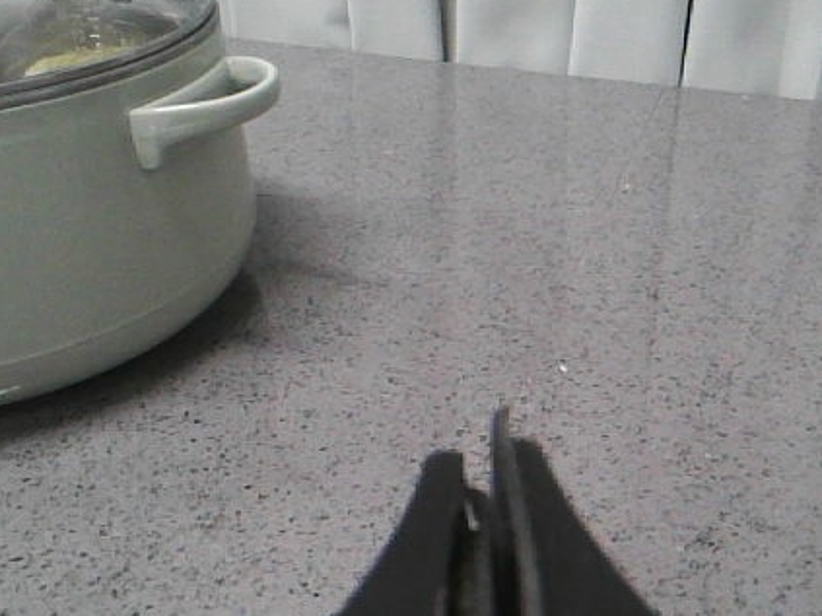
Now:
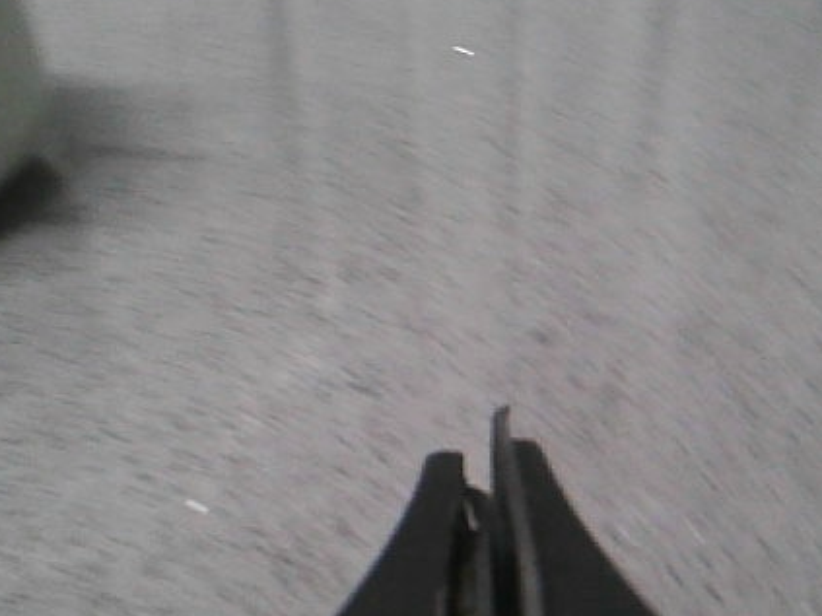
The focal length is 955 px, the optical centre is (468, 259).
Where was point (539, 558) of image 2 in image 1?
on the gripper
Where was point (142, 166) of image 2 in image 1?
[328, 288]
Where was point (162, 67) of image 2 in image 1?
[345, 178]
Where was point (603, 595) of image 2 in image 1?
on the gripper
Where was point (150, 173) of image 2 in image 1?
[334, 297]
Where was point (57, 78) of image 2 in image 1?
[255, 182]
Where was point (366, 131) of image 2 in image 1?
[530, 269]
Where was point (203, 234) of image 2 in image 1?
[381, 369]
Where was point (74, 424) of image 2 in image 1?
[270, 562]
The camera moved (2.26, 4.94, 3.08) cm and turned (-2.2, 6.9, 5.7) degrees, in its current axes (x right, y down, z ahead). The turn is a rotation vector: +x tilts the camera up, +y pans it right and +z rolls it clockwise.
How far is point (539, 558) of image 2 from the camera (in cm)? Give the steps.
Match in image 1: it moves with the camera, so can't triangulate
Depth ≈ 8.6 cm
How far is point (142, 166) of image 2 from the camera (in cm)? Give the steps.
Match in image 1: (328, 288)
Lens distortion: small
Corrected for the turn = (328, 288) rotated by (2.2, -6.9, -5.7) degrees = (210, 272)
Parallax in y = 272 − 166 = 106 px
Pixels from centre = 272 − 259 = 13 px
Depth = (focal length × move down − pixels from centre × move ahead) / parallax = (955 × 4.94 − 13 × 3.08) / 106 = (4717.7 − 40.04) / 106 = 4677.66 / 106 = 44.1 cm
